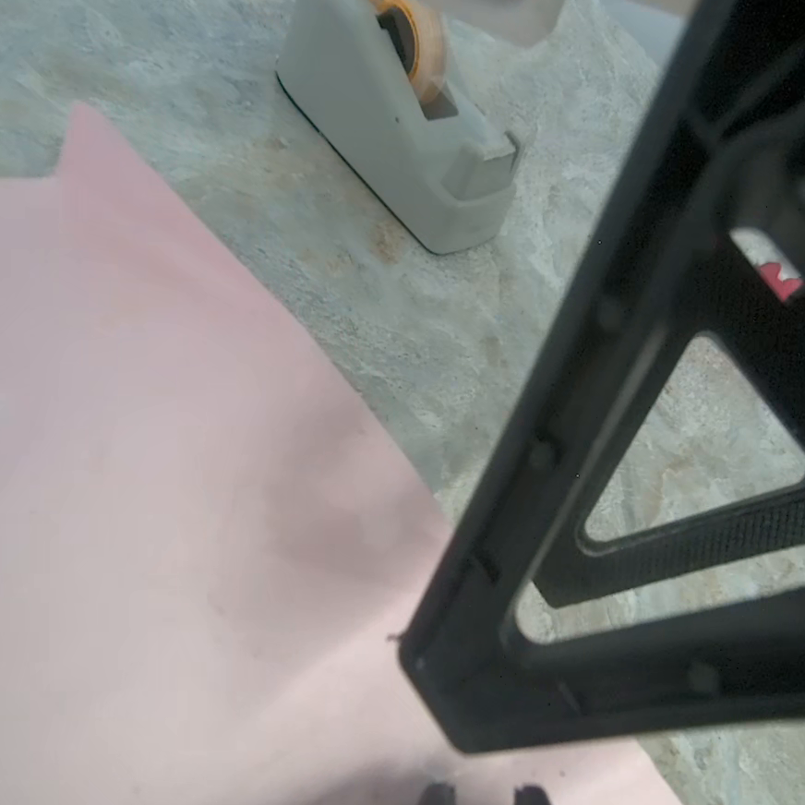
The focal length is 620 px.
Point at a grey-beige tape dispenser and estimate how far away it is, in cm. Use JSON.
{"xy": [413, 153], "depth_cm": 25.4}
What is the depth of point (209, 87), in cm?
25.8
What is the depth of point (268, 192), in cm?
24.4
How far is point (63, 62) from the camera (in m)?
0.231
